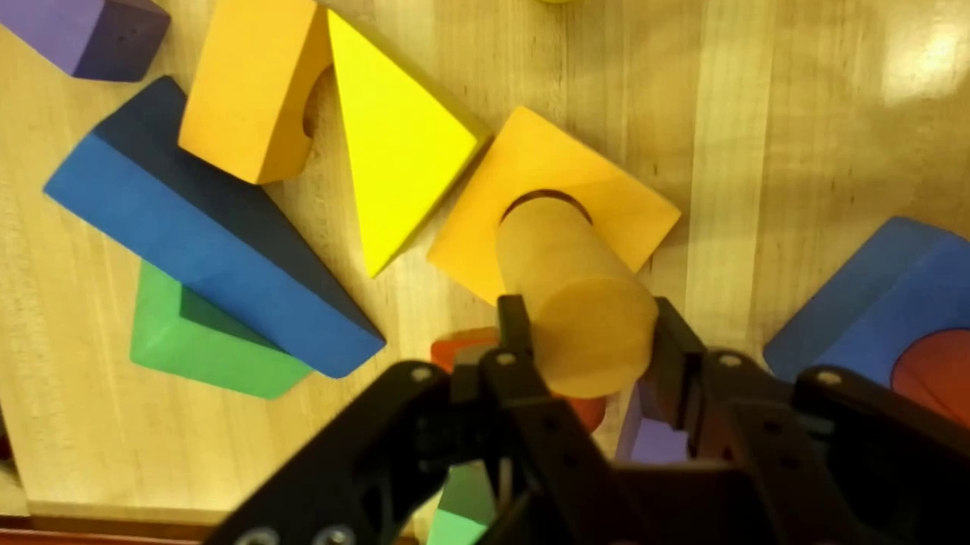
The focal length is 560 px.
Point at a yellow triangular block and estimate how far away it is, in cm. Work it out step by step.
Pixel: (402, 144)
Edges: (347, 144), (469, 124)
Span in pixels = √((469 − 347)² + (144 − 124)²) = 124 px
Actual span ≈ 4.9 cm
Depth = focal length × actual span ÷ span in pixels = 560 × 4.9 ÷ 124 = 22.1 cm
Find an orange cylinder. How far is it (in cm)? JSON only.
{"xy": [576, 291], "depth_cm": 14.6}
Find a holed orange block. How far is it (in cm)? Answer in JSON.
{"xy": [605, 200], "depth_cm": 21.5}
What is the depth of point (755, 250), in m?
0.231
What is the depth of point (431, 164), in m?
0.209
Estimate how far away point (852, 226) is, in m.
0.222
